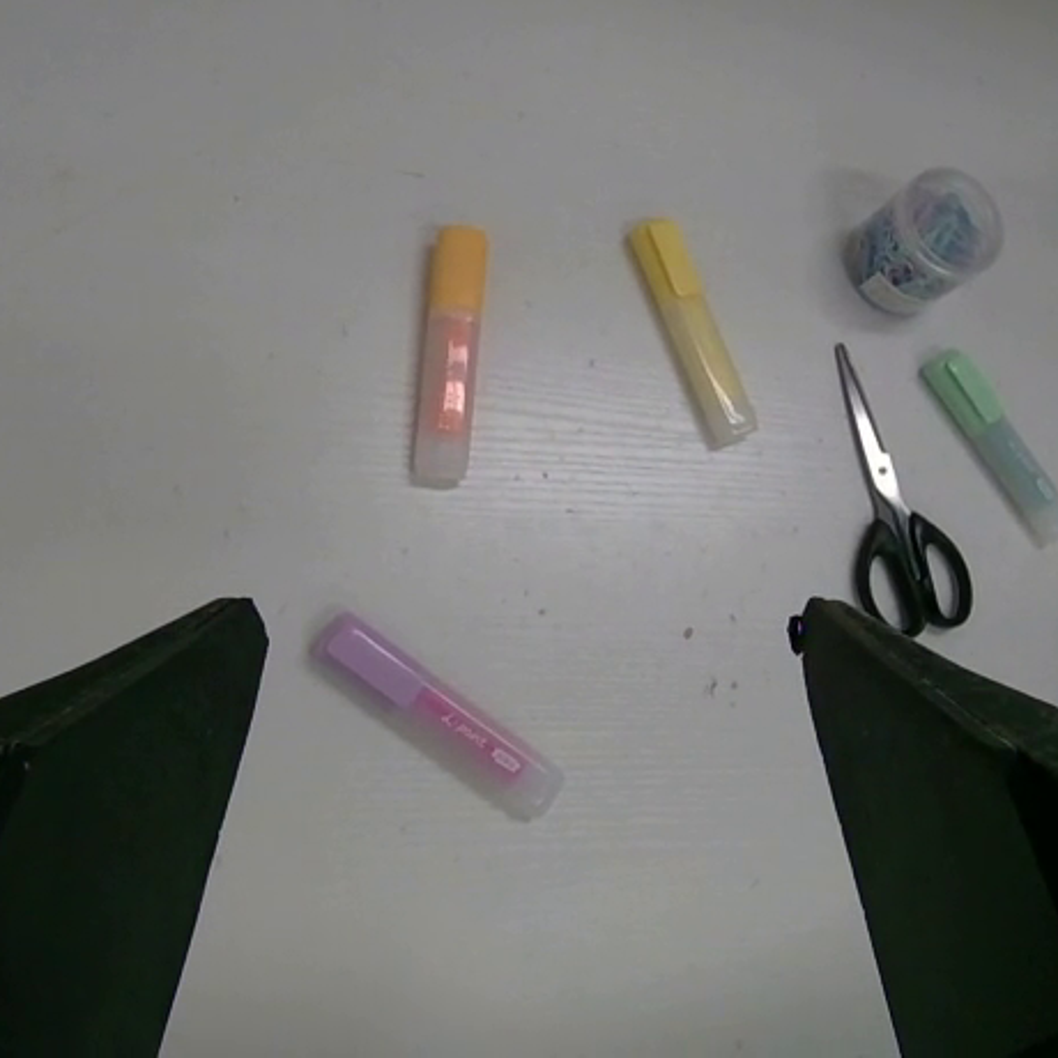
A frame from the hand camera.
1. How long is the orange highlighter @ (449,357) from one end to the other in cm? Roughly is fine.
12 cm
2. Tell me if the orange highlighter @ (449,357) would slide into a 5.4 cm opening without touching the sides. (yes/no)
Yes
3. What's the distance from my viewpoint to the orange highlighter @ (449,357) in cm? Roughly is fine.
40 cm
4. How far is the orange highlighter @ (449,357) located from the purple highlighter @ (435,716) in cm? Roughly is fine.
15 cm
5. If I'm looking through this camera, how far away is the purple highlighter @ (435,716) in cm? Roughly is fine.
37 cm
